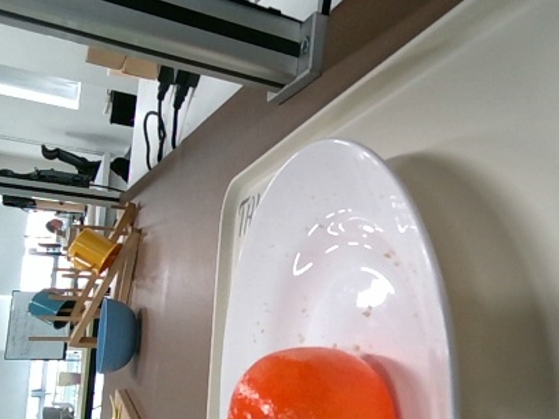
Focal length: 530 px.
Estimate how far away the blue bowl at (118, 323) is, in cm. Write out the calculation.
True size ~ 11.6 cm
Edge pixels: (118, 301), (118, 369)
Apparent size = 369 - 301 = 68 px
Distance from the camera = focal length * true size / apparent size = 530 * 11.6 / 68 = 90.4 cm
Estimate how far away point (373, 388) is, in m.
0.20
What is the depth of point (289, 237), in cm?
28.0
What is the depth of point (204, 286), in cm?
54.0
